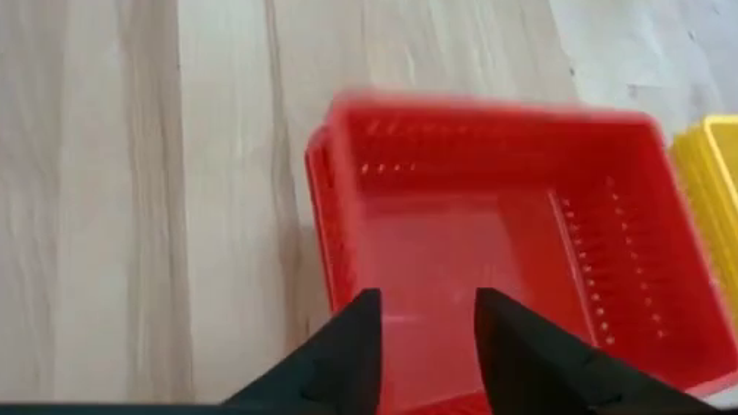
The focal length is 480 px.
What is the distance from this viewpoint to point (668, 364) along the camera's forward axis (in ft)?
0.606

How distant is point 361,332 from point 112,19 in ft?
0.695

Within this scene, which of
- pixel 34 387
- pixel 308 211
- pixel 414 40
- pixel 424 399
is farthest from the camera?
pixel 414 40

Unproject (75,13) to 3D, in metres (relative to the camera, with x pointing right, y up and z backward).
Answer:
(-0.130, 0.086, -0.220)

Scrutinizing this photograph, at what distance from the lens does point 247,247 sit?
20.5 centimetres

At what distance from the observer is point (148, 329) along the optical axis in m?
0.183

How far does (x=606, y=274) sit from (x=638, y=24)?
0.226 m

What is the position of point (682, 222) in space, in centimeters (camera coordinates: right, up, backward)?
(12.5, -0.6, -18.6)

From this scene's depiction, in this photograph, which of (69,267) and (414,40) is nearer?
(69,267)

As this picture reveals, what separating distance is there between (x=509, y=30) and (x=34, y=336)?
0.950ft

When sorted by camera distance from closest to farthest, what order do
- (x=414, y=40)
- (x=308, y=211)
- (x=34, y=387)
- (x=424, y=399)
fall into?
1. (x=34, y=387)
2. (x=424, y=399)
3. (x=308, y=211)
4. (x=414, y=40)

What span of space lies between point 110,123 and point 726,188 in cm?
26.4

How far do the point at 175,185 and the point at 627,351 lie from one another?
8.09 inches

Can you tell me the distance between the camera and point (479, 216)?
23.8 centimetres

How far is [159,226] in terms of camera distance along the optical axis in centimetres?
19.7

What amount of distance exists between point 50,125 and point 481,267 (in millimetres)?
196

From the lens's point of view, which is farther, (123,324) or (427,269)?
(427,269)

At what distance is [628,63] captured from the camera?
0.326m

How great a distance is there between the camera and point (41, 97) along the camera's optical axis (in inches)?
7.97

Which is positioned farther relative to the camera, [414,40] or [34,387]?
[414,40]

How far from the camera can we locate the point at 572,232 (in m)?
0.231

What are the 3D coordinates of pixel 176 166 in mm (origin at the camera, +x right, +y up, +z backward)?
(-82, 17, -208)

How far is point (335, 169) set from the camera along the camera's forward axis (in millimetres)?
149
